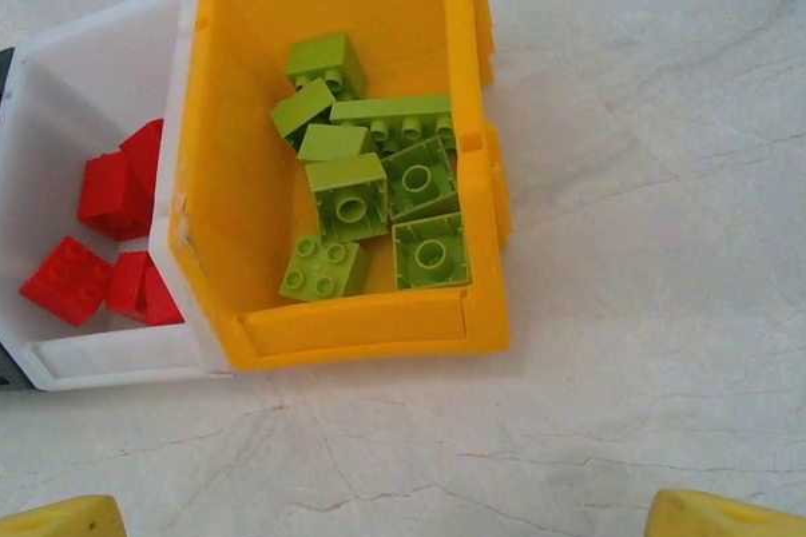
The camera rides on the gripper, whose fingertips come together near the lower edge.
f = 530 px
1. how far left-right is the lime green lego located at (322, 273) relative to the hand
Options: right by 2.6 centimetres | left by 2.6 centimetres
left by 2.6 centimetres
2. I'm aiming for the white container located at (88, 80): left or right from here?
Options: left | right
left
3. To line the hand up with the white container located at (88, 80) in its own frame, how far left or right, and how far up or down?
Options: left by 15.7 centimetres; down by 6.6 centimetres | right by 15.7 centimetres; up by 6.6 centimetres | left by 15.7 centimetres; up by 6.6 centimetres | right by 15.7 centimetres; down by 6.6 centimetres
left by 15.7 centimetres; up by 6.6 centimetres
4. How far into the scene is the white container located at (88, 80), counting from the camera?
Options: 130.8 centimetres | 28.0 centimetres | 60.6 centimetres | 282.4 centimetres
28.0 centimetres
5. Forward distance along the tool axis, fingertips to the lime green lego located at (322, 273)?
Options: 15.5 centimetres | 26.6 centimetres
15.5 centimetres
